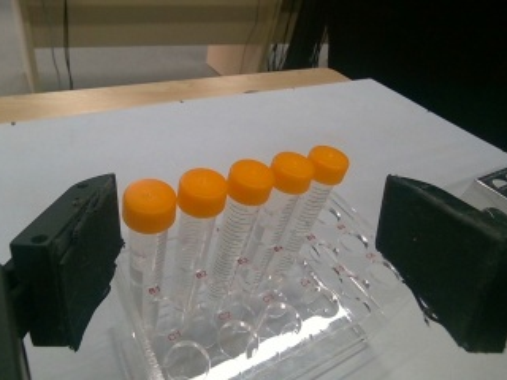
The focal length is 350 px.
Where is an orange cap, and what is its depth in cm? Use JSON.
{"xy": [149, 197], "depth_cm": 13.2}
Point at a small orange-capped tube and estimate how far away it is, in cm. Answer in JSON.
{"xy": [292, 167], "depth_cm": 16.5}
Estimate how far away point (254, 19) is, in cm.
171.3
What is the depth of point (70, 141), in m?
0.354
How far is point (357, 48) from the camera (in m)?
1.384
